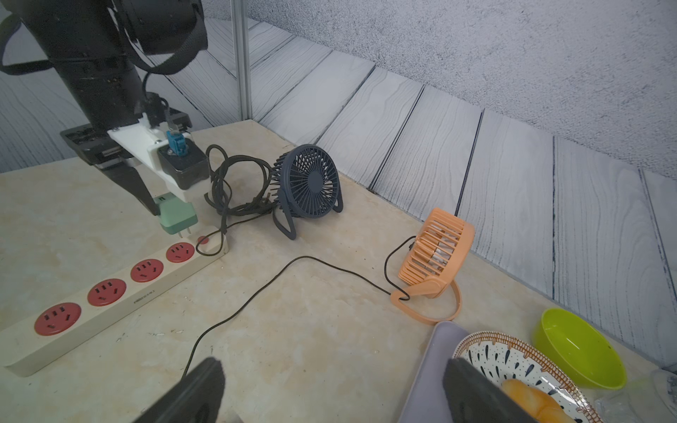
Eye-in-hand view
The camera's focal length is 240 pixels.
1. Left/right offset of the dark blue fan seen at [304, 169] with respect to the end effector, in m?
That's 0.058 m left.
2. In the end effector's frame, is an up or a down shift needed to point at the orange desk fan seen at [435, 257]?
Shift down.
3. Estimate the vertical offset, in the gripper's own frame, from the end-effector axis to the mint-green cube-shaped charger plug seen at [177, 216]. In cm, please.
The gripper should go 4.4 cm down.
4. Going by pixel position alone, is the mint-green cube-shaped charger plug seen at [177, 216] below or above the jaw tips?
In the picture, the mint-green cube-shaped charger plug seen at [177, 216] is above the jaw tips.
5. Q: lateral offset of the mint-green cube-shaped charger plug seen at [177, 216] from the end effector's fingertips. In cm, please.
21.4 cm left or so.
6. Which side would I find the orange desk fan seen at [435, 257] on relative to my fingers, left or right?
Pretty sure it's right.
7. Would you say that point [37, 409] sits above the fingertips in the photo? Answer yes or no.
No.
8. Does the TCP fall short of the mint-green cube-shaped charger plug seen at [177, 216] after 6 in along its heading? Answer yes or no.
yes
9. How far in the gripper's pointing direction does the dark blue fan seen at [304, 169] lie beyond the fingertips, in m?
0.353 m from the fingertips.
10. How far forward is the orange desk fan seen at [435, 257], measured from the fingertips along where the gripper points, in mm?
Around 218 mm to go.
